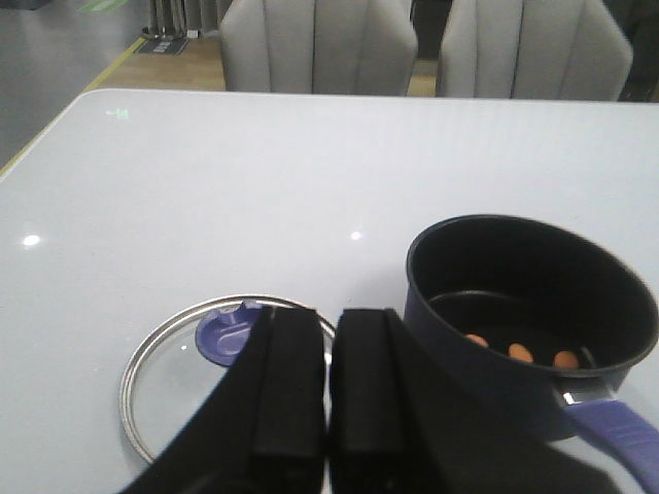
Which sits in front relative to the camera, the spot at pixel (263, 423) or the spot at pixel (31, 407)?

spot at pixel (263, 423)

how far is it the spot at pixel (374, 282) to the spot at pixel (31, 407)
Measure in cm. Number only.

28.9

Determine whether the spot at pixel (372, 164) or the spot at pixel (36, 303) is closer to the camera.

spot at pixel (36, 303)

How far back from the lens is the spot at pixel (374, 282)? Measure in cm. Number only.

47.9

please estimate depth for the spot at pixel (444, 169)
Measure in cm. Number only.

69.4

